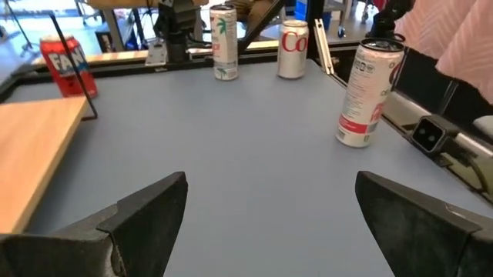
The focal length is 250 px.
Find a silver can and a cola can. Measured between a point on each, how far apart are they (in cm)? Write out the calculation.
Silver can: at (223, 11), depth: about 53.6 cm
Cola can: at (379, 56), depth: about 33.1 cm
Gap in the image plane: about 28.3 cm
Depth gap = 53.6 - 33.1 = 20.5 cm
Distance = sqrt(gap in the image plane^2 + depth gap^2) = sqrt(28.3^2 + 20.5^2) = 34.9 cm
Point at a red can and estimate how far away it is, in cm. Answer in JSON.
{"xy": [51, 48], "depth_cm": 46.7}
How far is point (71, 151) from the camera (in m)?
0.415
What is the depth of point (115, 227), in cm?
6.1
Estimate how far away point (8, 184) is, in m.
0.286
